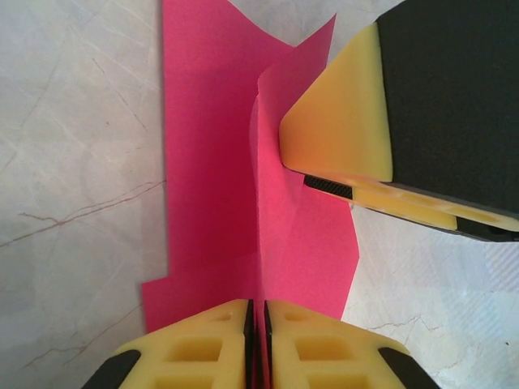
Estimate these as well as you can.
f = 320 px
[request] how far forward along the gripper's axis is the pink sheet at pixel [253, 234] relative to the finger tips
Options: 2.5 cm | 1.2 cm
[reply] 2.5 cm
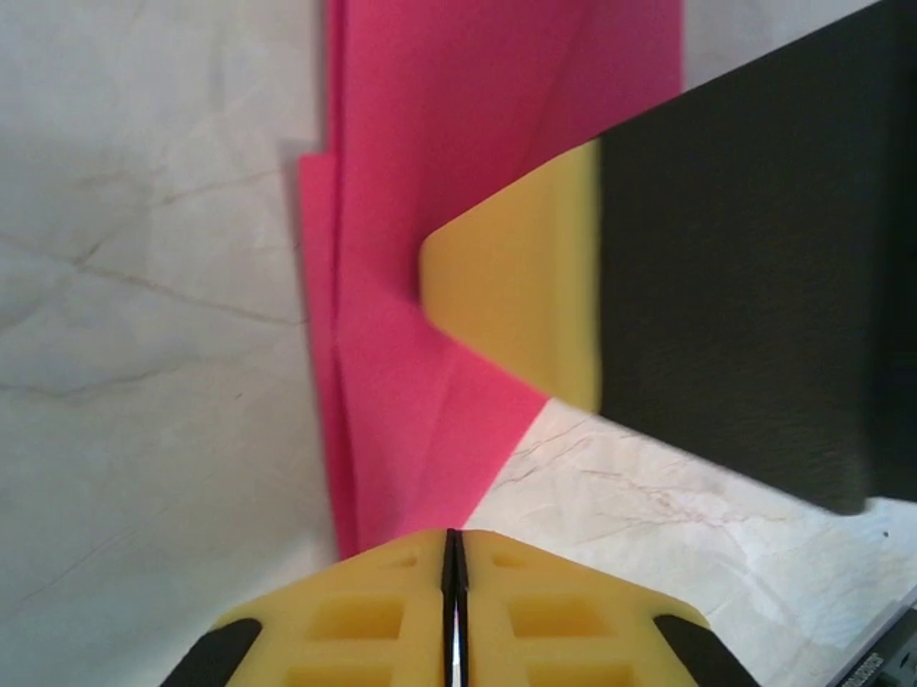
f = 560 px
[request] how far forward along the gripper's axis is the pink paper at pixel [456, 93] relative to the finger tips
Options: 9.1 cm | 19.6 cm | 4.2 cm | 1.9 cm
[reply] 4.2 cm
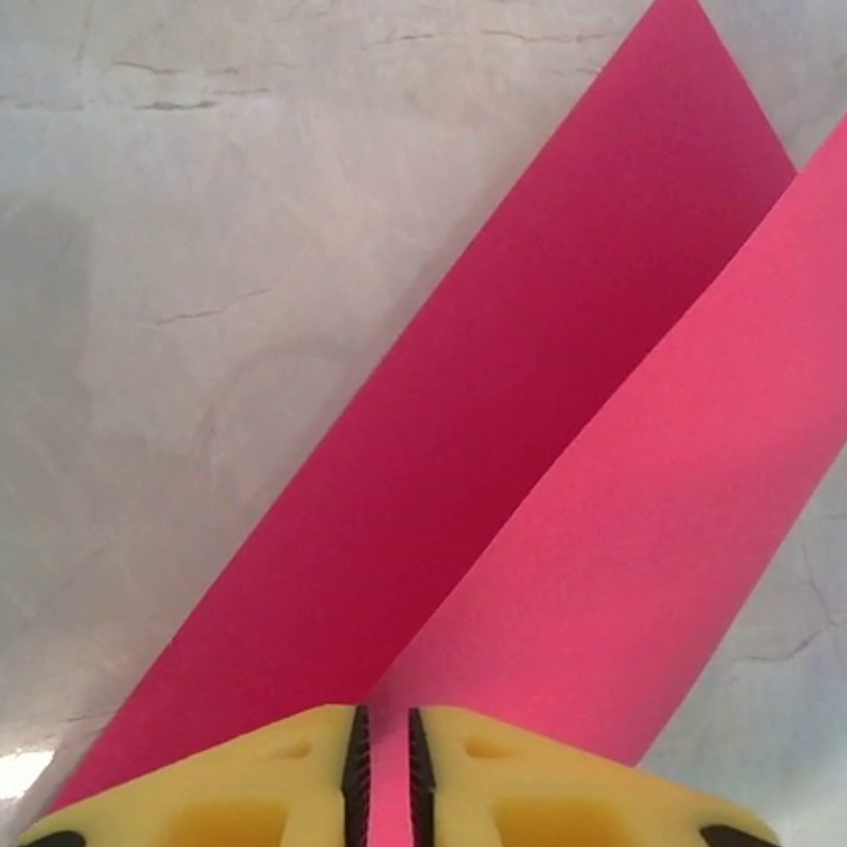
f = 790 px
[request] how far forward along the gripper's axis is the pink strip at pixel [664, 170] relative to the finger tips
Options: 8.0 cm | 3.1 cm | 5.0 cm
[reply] 8.0 cm
